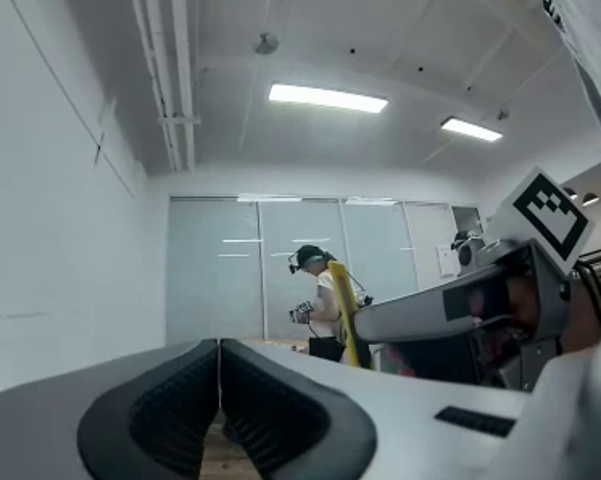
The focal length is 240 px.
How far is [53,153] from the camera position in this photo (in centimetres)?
68.3

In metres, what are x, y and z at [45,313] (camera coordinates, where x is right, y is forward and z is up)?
(-1.049, 0.649, -0.351)

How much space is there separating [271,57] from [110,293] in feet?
9.271

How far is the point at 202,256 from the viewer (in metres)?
2.436

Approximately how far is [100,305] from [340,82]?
3374 millimetres

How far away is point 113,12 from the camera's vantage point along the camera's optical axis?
101.7cm

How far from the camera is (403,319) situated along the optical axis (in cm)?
16.3

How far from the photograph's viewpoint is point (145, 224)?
2.229 metres

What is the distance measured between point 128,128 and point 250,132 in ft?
5.366

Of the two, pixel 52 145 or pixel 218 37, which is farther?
pixel 218 37

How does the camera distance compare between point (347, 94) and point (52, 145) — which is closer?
point (52, 145)

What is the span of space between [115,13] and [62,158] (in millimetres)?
1423

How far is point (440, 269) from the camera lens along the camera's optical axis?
3563mm

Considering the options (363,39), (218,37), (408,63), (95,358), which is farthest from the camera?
(408,63)

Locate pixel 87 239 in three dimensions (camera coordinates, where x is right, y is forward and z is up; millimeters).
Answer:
(-1210, 1051, -10)

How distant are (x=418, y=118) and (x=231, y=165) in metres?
2.895

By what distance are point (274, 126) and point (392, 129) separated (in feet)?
6.091

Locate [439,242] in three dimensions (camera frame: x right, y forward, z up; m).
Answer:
(2.077, 3.684, -0.049)

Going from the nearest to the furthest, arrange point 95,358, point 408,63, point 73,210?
point 73,210
point 95,358
point 408,63

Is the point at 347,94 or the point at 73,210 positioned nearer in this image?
the point at 73,210

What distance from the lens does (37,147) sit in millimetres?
567

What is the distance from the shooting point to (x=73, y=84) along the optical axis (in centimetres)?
73.8

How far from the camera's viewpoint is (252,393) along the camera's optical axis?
84 millimetres
